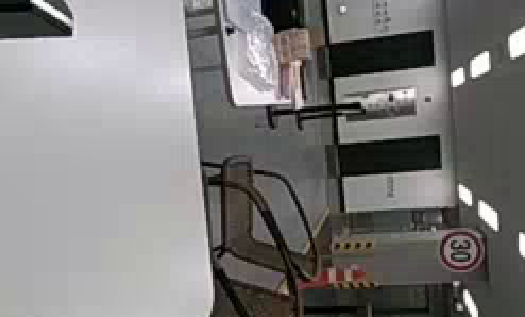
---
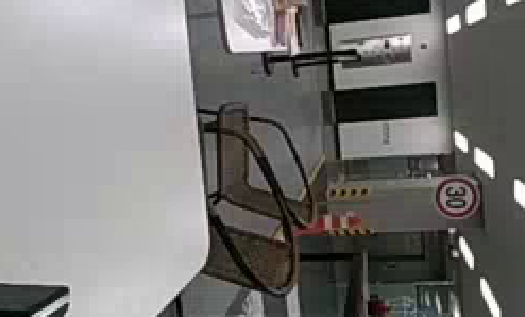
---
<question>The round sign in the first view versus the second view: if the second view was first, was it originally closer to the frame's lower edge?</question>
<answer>no</answer>
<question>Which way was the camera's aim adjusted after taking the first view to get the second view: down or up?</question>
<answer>down</answer>
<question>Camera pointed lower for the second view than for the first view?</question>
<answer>yes</answer>
